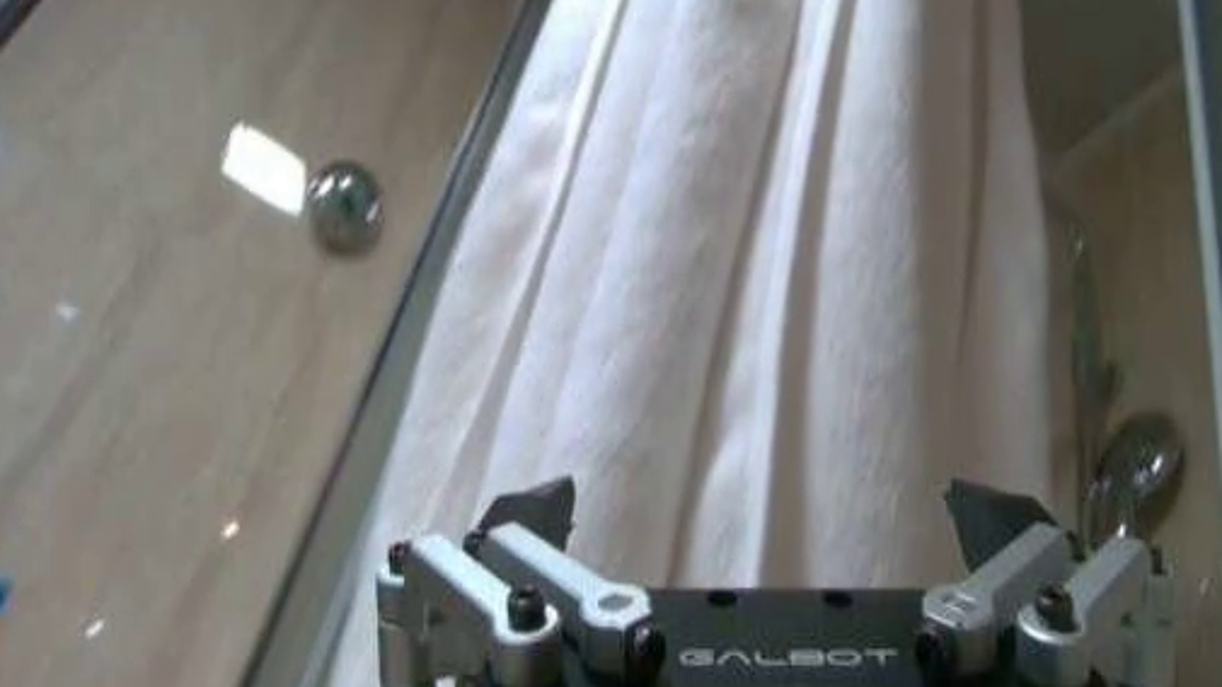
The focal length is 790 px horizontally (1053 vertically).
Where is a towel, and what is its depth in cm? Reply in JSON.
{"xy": [744, 296], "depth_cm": 29.5}
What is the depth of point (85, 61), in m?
0.972
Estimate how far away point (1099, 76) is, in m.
1.196
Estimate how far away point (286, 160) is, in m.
1.046
